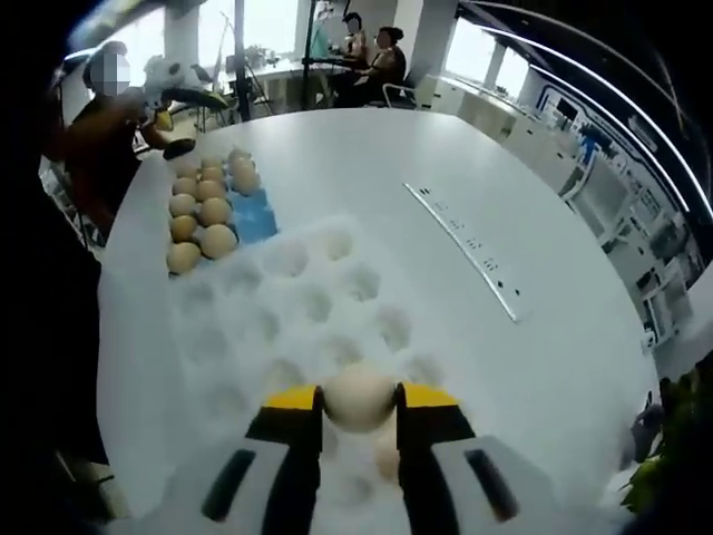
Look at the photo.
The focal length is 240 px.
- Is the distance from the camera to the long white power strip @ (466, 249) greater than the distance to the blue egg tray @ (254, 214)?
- yes
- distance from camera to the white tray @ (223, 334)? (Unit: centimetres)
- 17.6 centimetres
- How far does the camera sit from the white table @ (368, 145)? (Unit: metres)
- 0.461 metres
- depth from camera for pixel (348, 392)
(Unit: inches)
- 3.7 inches
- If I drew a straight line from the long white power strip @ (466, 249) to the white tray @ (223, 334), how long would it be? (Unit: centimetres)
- 32.1 centimetres
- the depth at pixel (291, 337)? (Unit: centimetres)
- 18.5 centimetres
